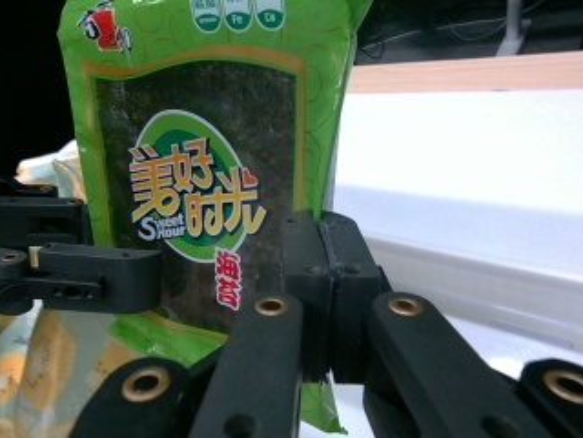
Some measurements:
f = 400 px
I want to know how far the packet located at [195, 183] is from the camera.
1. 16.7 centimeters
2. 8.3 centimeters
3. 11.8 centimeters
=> 3.
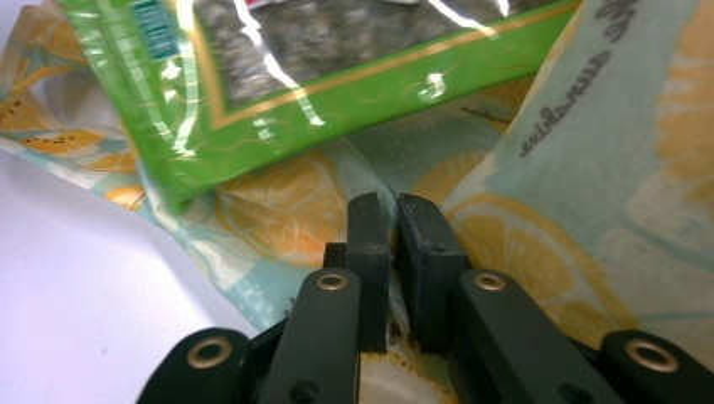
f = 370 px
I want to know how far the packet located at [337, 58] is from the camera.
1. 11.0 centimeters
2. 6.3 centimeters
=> 1.
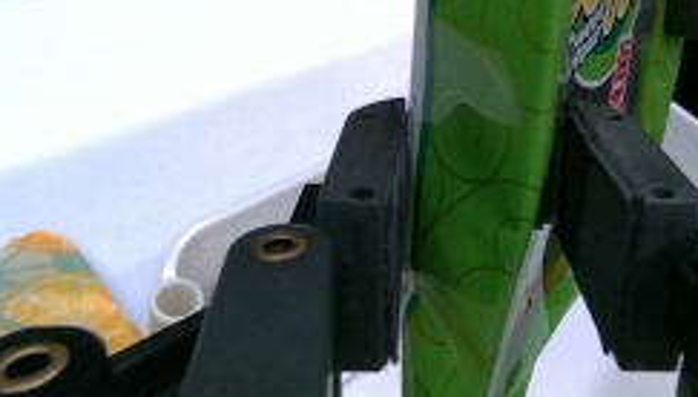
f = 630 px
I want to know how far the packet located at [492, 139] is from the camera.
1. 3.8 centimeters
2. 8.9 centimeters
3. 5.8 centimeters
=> 2.
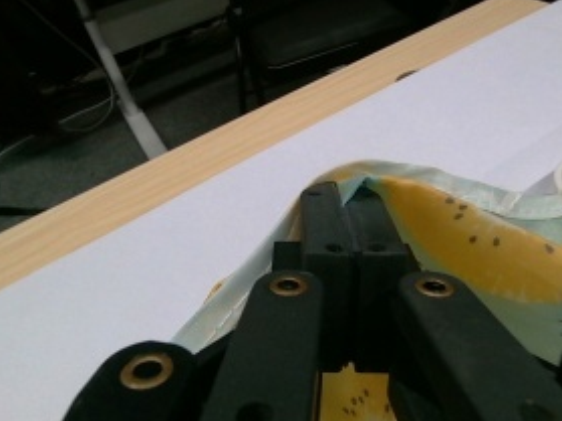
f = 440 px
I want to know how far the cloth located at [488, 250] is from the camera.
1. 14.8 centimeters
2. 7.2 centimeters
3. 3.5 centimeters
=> 1.
